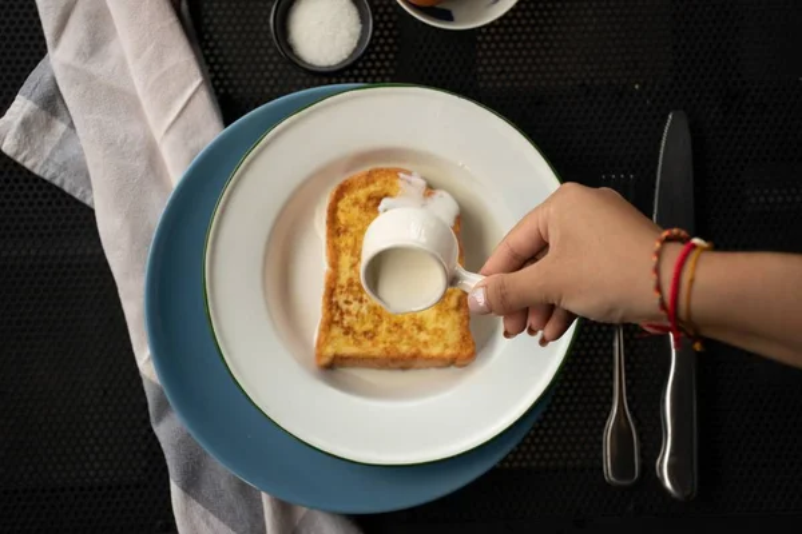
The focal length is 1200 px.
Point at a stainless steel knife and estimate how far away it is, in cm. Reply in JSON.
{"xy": [683, 354], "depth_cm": 73.7}
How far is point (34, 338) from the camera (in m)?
0.762
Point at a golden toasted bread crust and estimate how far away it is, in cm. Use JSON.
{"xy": [364, 315], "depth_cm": 73.7}
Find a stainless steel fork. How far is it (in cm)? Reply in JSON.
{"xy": [619, 410], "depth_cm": 73.9}
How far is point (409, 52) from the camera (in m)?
0.759
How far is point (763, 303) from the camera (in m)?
0.588
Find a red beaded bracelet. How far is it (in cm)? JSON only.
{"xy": [677, 290], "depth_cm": 60.1}
